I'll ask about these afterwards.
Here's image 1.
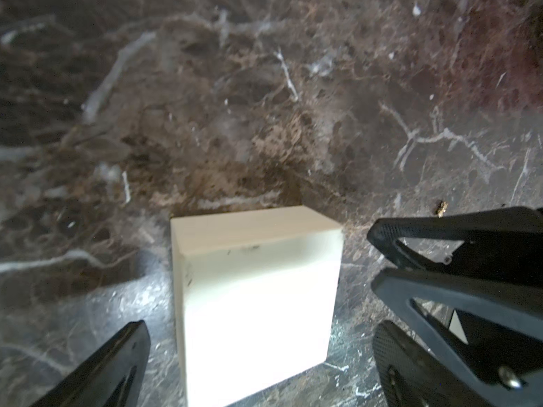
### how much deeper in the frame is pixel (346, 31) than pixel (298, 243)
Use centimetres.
Pixel (346, 31) sits 2.7 cm further back.

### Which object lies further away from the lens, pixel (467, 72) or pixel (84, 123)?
That's pixel (467, 72).

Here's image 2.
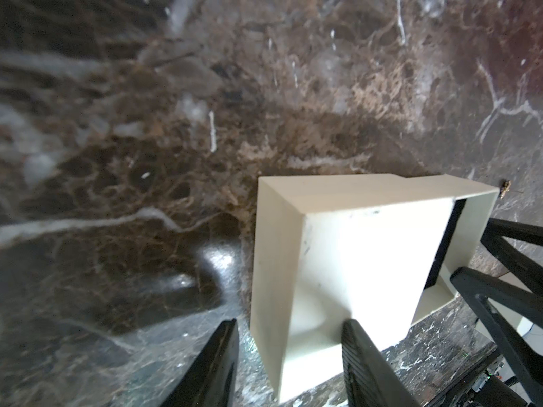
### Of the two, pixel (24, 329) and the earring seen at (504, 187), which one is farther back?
It would be the earring seen at (504, 187).

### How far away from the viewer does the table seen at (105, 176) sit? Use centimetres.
Approximately 7.3 cm.

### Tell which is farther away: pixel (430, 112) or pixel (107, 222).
It's pixel (430, 112).

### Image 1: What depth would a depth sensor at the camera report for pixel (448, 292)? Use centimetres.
It's about 10.2 cm away.

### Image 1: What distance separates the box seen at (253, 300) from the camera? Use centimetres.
About 10.2 cm from the camera.

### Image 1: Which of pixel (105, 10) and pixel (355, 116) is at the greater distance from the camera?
My answer is pixel (355, 116).

